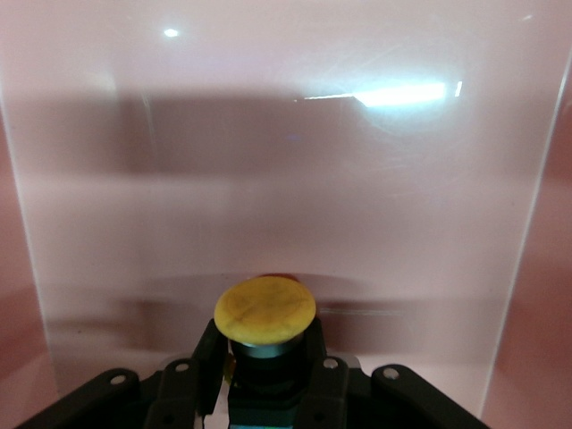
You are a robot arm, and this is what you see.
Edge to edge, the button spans 39 millimeters.
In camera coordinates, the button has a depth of 135 millimeters.
